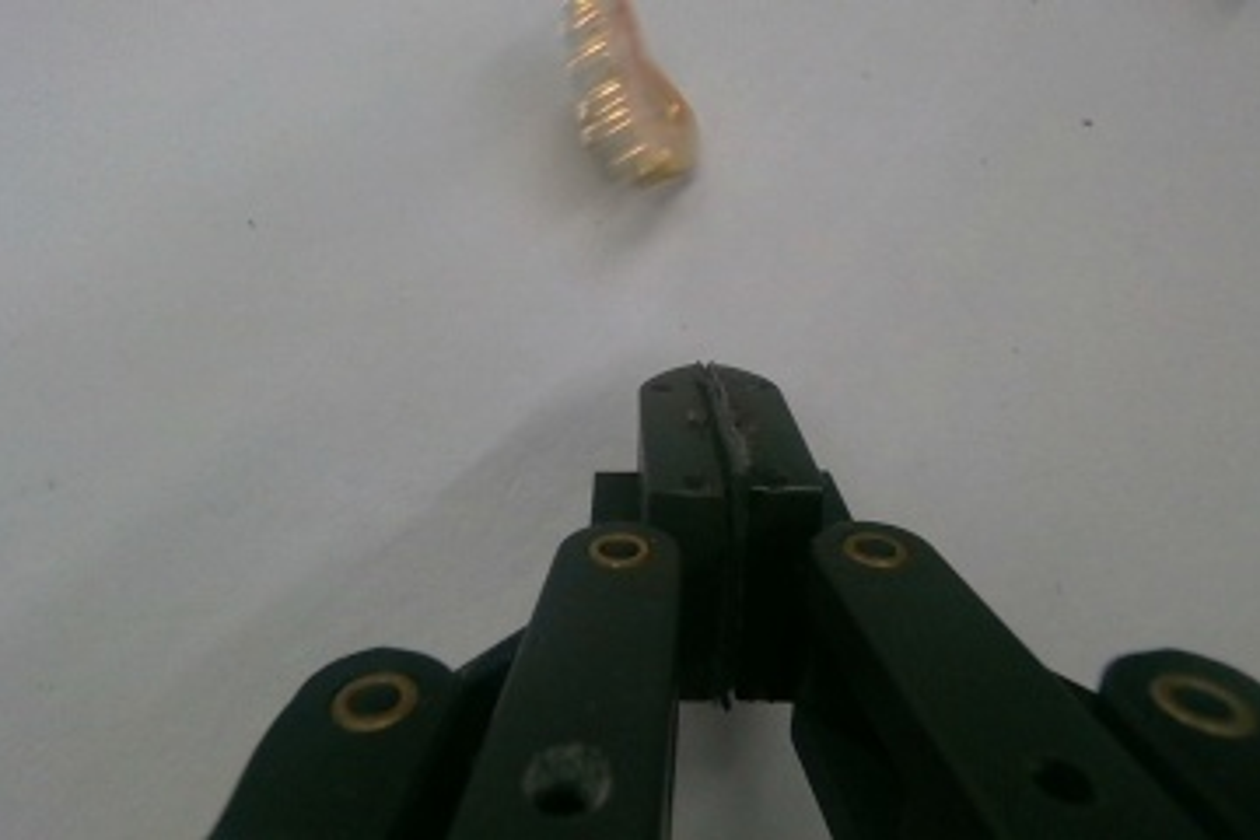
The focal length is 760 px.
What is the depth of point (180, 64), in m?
0.131
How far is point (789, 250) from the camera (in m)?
0.129
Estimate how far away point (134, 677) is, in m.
0.094
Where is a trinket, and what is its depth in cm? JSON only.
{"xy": [628, 92], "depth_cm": 12.6}
